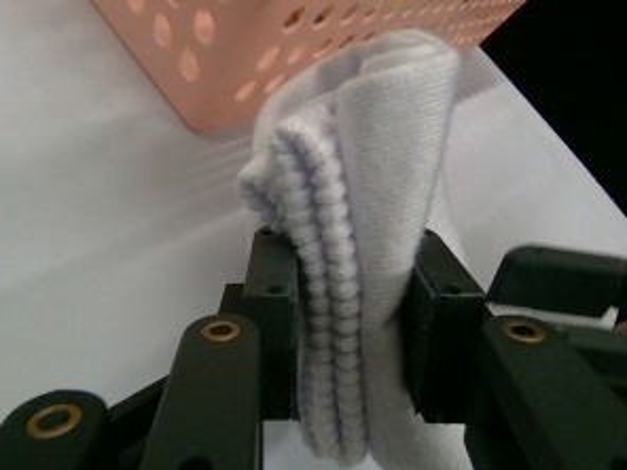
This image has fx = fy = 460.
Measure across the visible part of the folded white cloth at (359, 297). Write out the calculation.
Physical size ≈ 8.9 cm
Endpoints: (346, 50), (368, 454)
Size in pixels = √((368 - 346)² + (454 - 50)²) = 405 px
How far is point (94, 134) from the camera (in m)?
0.145
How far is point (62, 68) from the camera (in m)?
0.151
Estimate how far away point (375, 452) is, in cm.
9.9
